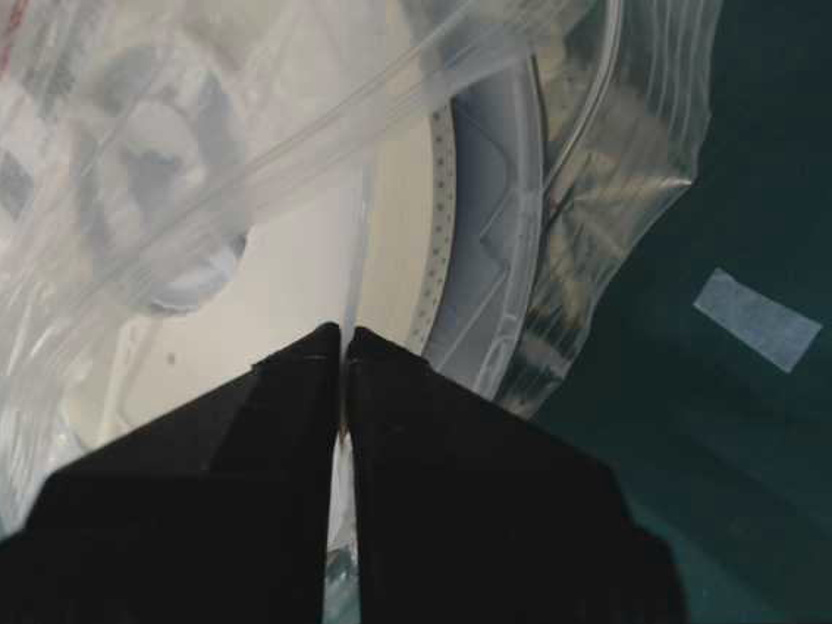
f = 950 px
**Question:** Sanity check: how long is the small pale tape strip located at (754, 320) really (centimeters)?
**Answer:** around 1.8 centimeters

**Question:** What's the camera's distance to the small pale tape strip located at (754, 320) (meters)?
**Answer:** around 0.146 meters

